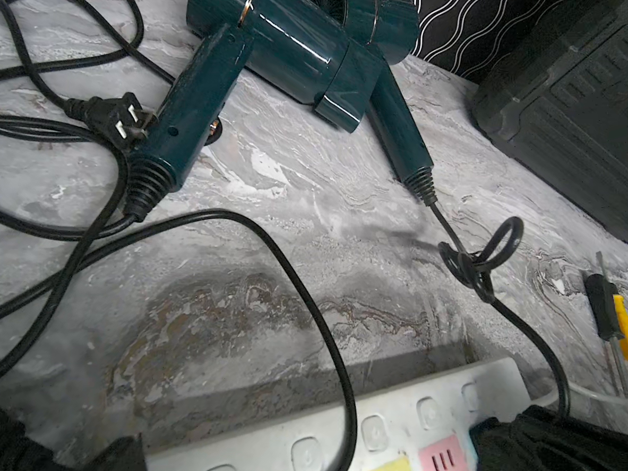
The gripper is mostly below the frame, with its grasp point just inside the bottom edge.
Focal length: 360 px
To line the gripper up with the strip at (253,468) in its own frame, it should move 2.6 centimeters to the left and 5.9 centimeters down.
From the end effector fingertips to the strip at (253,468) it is 7.5 centimeters.
